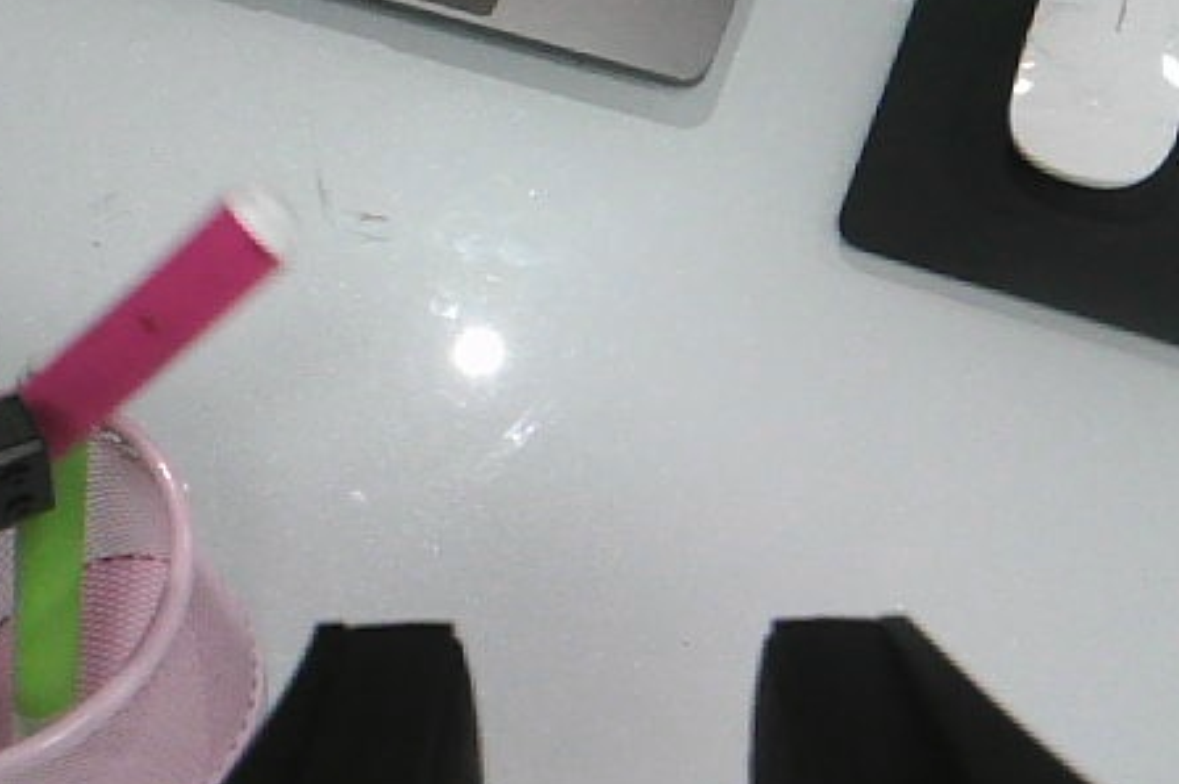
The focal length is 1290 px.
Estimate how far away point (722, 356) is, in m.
0.424
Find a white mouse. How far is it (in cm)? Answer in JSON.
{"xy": [1109, 59], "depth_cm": 45.6}
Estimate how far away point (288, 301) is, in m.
0.432
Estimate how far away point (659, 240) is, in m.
0.447
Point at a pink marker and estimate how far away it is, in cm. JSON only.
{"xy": [243, 240], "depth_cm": 20.8}
